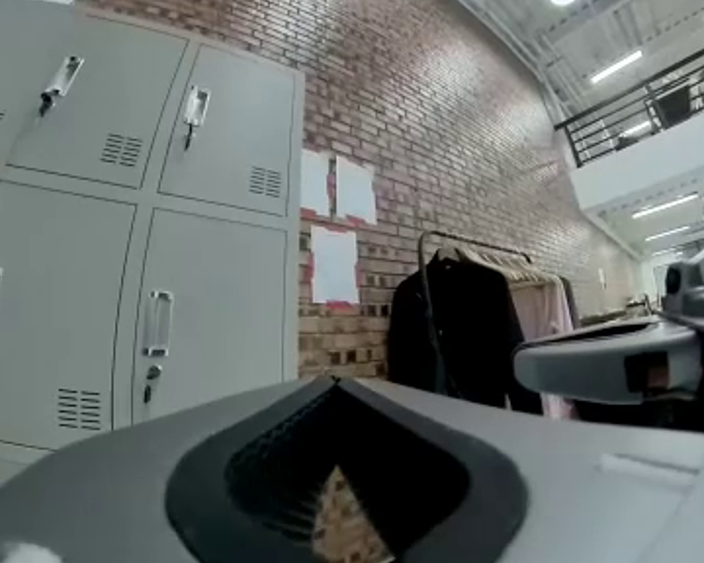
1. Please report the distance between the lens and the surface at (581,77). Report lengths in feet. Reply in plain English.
The z-distance from the camera to the surface at (581,77) is 14.0 feet.
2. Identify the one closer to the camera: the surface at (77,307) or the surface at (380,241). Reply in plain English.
Between the surface at (77,307) and the surface at (380,241), the one closer to the camera is the surface at (77,307).
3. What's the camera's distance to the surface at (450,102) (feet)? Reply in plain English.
The surface at (450,102) has a depth from the camera of 6.3 feet.
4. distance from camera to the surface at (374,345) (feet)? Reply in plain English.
The distance from the camera to the surface at (374,345) is 3.9 feet.
